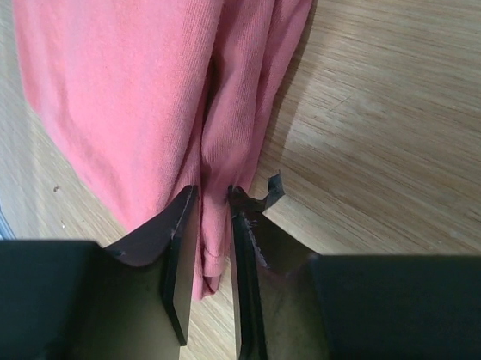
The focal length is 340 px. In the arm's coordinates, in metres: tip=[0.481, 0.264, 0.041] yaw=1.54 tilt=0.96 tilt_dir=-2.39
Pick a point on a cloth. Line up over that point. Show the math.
Cloth: at (157, 50)
Going straight down, the gripper lands at: (213, 193)
Error right in the image ≈ -0.015 m
Error up in the image ≈ 0.061 m
Image right, in the arm's axes = (cos(yaw), sin(yaw)) = (cos(1.54), sin(1.54)) = (0.031, 1.000)
Image up, in the arm's axes = (-sin(yaw), cos(yaw)) = (-1.000, 0.031)
Move = error right · image right + error up · image up = -0.015 · (0.031, 1.000) + 0.061 · (-1.000, 0.031) = (-0.061, -0.013) m
Target = tip + move = (0.481, 0.264) + (-0.061, -0.013) = (0.420, 0.251) m
Distance to move = √((-0.061)² + (-0.013)²) = 0.062 m
Lined up to begin with (within 0.02 m)? 0.062 ≥ 0.02, so no
